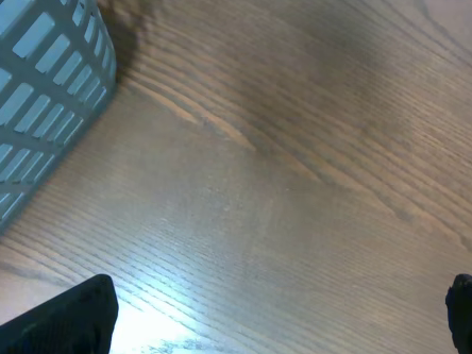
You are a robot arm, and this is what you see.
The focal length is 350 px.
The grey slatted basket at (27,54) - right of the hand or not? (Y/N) N.
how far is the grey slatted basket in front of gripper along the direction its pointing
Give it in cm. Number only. 11.1
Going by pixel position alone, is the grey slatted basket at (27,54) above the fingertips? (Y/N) Y.
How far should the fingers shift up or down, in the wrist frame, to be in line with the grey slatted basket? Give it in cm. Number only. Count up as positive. +5.0
